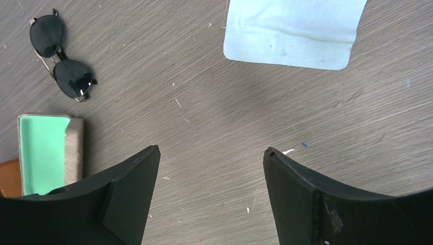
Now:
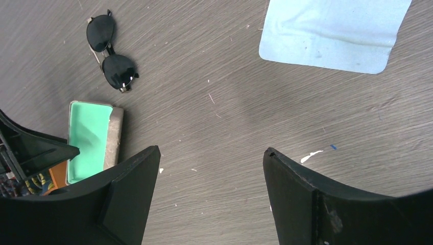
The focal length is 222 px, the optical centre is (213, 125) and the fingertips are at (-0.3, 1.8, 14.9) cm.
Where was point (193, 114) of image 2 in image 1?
[160, 120]
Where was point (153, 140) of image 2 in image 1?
[120, 150]
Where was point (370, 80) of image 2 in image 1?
[334, 76]
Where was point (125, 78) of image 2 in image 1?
[82, 85]
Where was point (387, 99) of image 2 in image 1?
[351, 94]
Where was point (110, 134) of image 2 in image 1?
[67, 149]
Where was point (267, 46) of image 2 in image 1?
[231, 45]
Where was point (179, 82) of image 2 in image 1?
[143, 87]
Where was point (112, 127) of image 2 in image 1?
[69, 142]
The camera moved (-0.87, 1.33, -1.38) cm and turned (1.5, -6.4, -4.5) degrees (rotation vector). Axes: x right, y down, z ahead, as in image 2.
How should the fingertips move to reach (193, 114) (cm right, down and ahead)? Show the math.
Match in image 1: (160, 120)
Lens distortion: small
Corrected for the turn = (160, 120) rotated by (-1.5, 6.4, 4.5) degrees = (186, 123)
Parallax in y = 123 - 114 = 9 px, too small to triangulate
Estimated depth: about 32.8 cm
Right of the camera = (x - centre x) * depth / focal length = (193 - 213) * 32.8 / 222 = -3.0 cm
Down from the camera = (y - centre y) * depth / focal length = (114 - 125) * 32.8 / 222 = -1.6 cm
Offset = (right, down, depth) - fingertips = (-3.0, -1.6, 32.8) - (-0.3, 1.8, 14.9) = (-2.7, -3.4, 17.9) cm
Is that point where the fingertips would close? no
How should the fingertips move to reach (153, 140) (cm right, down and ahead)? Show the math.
Match in image 1: (120, 150)
Lens distortion: small
Corrected for the turn = (120, 150) rotated by (-1.5, 6.4, 4.5) degrees = (146, 149)
Parallax in y = 149 - 140 = 9 px, too small to triangulate
Estimated depth: about 36.8 cm
Right of the camera: about -10.1 cm
Down from the camera: about 2.5 cm
Offset = (right, down, depth) - fingertips = (-10.1, 2.5, 36.8) - (-0.3, 1.8, 14.9) = (-9.8, 0.7, 21.9) cm
Is that point where the fingertips would close? no
